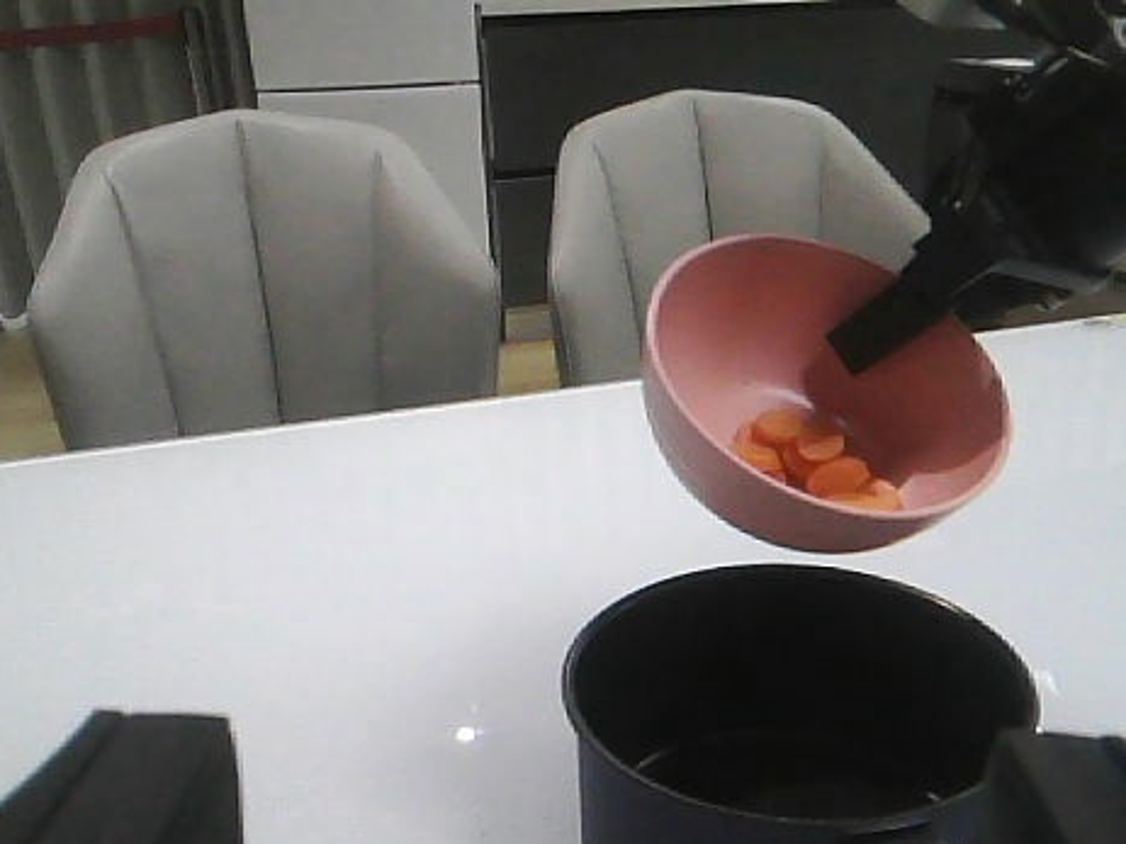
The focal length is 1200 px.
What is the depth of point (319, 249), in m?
1.321
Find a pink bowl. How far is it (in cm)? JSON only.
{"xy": [742, 310], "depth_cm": 45.5}
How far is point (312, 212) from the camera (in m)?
1.316
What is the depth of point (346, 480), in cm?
82.8
